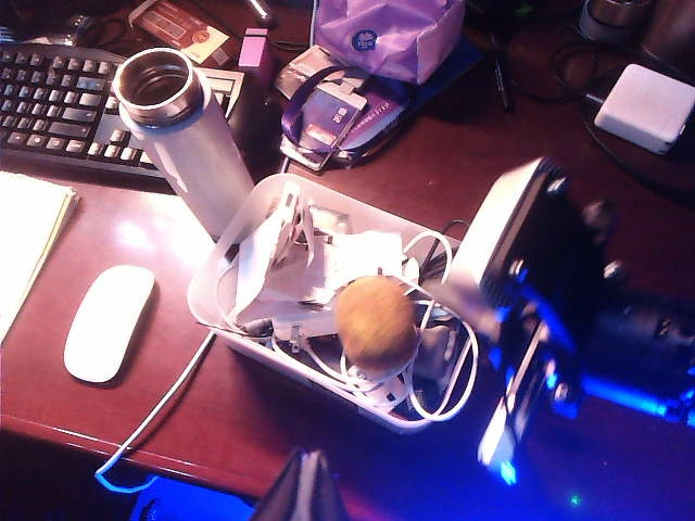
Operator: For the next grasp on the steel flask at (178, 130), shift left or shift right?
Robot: left
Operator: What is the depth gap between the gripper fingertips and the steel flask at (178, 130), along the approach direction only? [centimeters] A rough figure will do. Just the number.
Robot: 28
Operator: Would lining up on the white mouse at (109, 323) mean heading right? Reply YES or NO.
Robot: NO
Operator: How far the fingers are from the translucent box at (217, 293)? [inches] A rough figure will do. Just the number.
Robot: 14
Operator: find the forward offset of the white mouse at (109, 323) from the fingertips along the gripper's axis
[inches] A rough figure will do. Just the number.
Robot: 12
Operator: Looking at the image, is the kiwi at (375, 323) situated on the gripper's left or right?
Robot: right
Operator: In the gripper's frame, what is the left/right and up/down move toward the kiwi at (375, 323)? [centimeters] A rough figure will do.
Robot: 2 to the right / 13 down
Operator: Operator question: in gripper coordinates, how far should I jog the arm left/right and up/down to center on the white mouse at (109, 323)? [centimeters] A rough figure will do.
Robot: 23 to the left / 20 down
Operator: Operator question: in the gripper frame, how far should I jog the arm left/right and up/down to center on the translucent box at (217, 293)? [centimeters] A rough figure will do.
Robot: 11 to the left / 15 down
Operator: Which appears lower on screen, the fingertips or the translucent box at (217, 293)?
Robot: the fingertips
